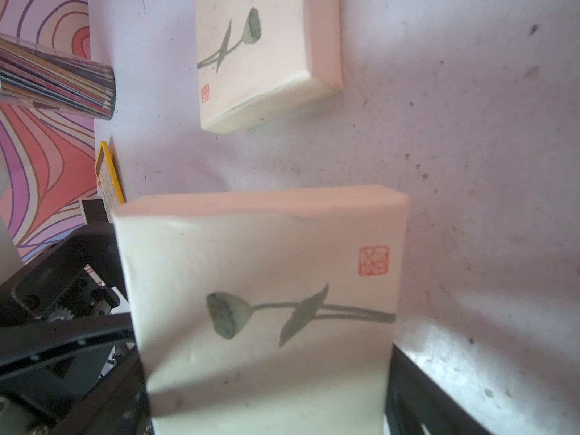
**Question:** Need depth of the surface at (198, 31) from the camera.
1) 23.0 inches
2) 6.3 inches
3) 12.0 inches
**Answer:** 2)

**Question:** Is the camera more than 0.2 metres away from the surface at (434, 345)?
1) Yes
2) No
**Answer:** 2)

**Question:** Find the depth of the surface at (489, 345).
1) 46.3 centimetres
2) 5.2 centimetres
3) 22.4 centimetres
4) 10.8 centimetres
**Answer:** 4)

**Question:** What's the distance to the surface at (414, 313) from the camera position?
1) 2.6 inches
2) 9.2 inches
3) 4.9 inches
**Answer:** 3)

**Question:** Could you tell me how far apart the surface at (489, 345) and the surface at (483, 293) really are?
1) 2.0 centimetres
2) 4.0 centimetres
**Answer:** 1)

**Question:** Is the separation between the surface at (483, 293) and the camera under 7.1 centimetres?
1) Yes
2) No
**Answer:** 2)

